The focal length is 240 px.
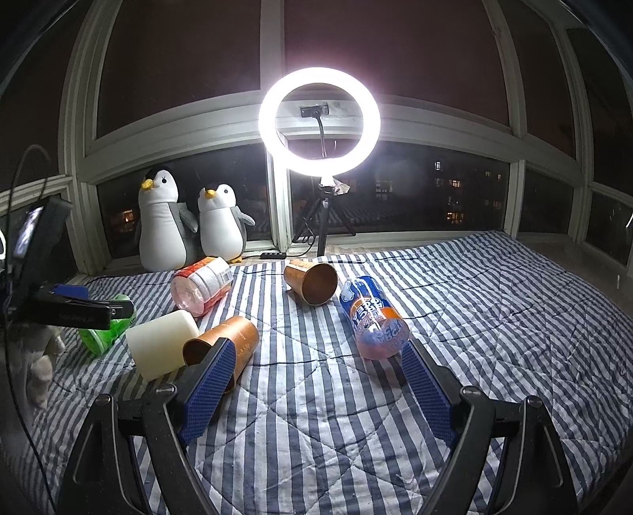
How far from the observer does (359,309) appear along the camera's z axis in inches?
12.16

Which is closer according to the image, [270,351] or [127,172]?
[270,351]

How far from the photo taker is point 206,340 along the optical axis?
0.233 meters

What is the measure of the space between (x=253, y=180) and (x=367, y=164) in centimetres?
33.9

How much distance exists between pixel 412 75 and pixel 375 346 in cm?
76.9

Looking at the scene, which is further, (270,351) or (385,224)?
(385,224)

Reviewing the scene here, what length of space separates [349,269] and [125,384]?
48.5 centimetres

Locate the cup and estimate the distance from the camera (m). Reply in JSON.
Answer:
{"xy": [162, 343], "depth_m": 0.248}

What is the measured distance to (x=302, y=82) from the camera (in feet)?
1.262

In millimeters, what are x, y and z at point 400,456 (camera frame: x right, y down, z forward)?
(77, 168, 171)

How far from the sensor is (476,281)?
1.476ft

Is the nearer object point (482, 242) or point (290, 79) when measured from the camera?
point (290, 79)

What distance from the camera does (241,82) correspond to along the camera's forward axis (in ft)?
1.603

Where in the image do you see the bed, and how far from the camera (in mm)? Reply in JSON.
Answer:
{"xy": [495, 301], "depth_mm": 370}

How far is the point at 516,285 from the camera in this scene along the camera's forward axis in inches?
15.71

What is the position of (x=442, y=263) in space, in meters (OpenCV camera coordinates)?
(0.299, -0.027, 0.533)

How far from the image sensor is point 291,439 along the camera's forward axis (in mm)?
198

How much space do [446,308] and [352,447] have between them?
11.30 inches

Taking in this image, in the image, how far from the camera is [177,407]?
0.213ft
